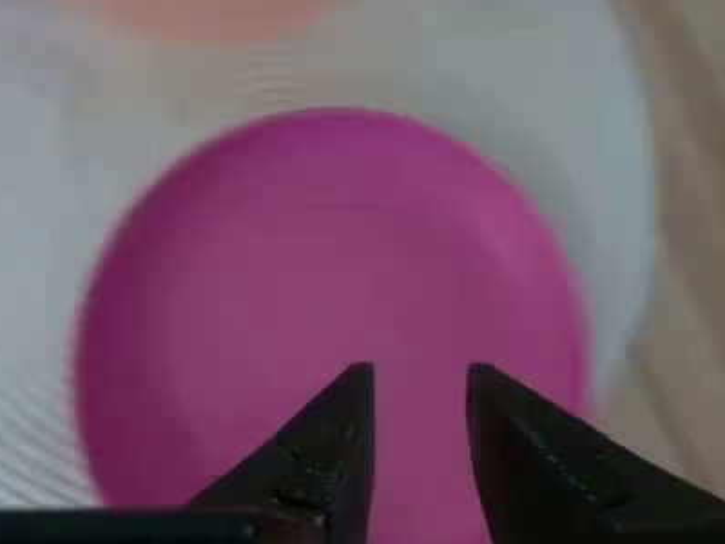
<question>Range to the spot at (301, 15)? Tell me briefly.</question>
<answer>26.0 cm from the camera.</answer>
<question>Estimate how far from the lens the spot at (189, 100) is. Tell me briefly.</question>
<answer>It's roughly 24.2 cm from the lens.</answer>
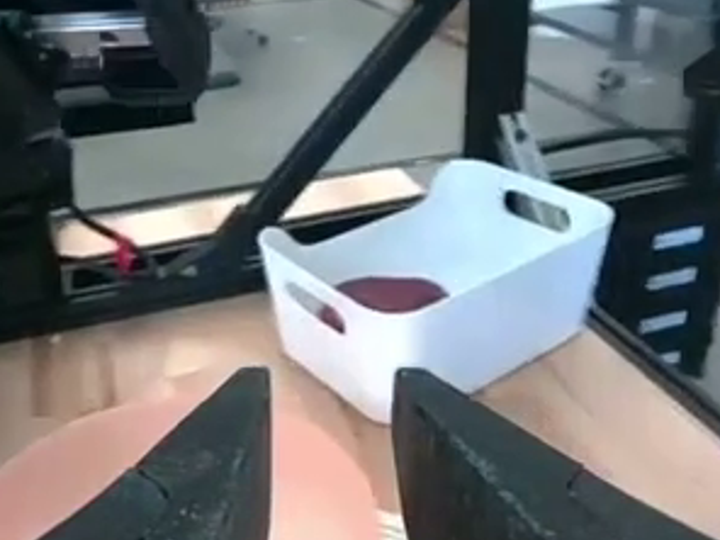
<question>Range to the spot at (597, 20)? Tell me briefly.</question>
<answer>330.9 cm from the camera.</answer>
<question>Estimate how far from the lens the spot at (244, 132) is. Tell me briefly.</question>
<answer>It's roughly 324.4 cm from the lens.</answer>
